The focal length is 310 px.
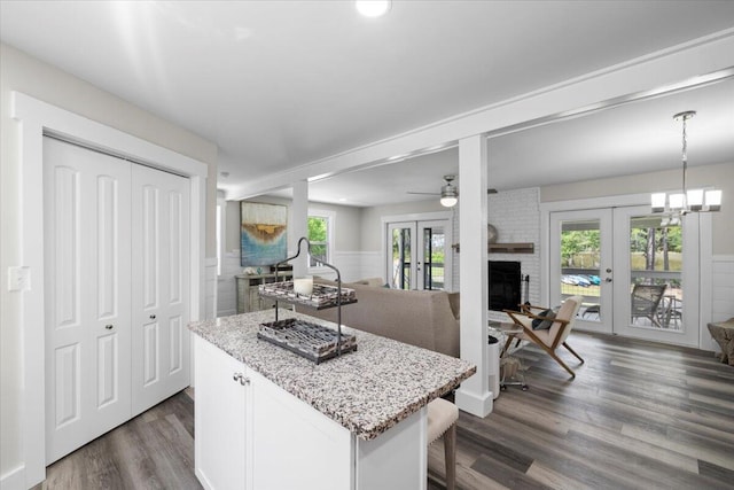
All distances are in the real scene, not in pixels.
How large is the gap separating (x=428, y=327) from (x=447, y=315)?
248 mm

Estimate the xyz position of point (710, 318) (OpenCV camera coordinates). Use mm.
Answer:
(4444, 950, 3994)

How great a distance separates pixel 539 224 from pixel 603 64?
12.8 ft

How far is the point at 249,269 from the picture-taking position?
572 centimetres

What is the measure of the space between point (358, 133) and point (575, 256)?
429 centimetres

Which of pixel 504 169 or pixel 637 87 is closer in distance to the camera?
pixel 637 87

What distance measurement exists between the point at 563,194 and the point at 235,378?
5.57 metres

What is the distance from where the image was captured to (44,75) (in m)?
1.85

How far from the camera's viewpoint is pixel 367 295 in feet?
10.5

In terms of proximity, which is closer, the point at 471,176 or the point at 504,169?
the point at 471,176

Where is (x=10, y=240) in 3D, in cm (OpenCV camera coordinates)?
(-194, -2, 168)

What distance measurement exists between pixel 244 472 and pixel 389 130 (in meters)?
2.68

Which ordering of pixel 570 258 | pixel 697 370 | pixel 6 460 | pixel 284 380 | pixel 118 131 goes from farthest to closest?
pixel 570 258 → pixel 697 370 → pixel 118 131 → pixel 6 460 → pixel 284 380

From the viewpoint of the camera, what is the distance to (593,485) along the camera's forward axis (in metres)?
1.74

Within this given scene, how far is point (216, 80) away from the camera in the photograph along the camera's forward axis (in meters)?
2.04

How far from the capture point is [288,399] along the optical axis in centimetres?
109

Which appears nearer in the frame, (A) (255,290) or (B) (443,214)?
(A) (255,290)

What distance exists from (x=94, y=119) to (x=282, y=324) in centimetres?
197

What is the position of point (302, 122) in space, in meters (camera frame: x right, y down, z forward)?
(-0.57, -1.08, 2.71)

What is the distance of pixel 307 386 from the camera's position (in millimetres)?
1015

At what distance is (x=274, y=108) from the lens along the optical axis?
2455mm

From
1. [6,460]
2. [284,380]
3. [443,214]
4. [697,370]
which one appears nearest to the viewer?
[284,380]

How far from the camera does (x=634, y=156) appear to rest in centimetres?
364
